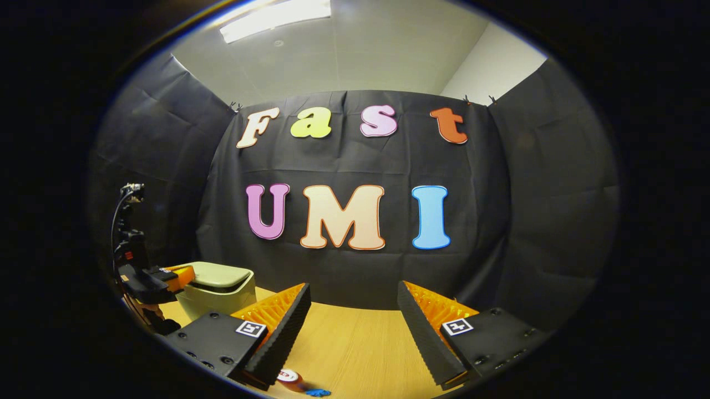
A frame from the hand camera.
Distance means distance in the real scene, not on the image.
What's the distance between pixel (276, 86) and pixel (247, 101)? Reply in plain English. That's roughly 69.8 cm.
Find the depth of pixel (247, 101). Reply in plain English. The camera is 207.1 cm from pixel (247, 101).
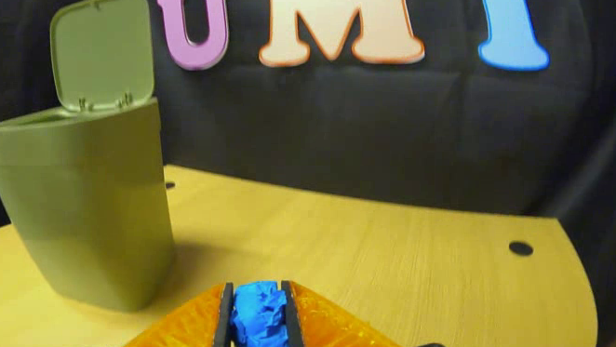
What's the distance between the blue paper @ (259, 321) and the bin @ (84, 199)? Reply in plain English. That's roughly 24.0 cm.
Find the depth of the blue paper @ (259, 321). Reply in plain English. The camera is 11.1 cm from the blue paper @ (259, 321).
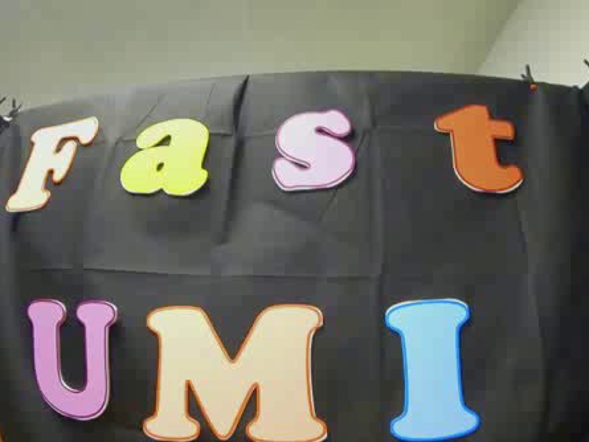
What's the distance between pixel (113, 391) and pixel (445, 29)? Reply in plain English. That's roughly 272.8 cm.
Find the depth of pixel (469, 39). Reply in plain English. The camera is 236.9 cm from pixel (469, 39).
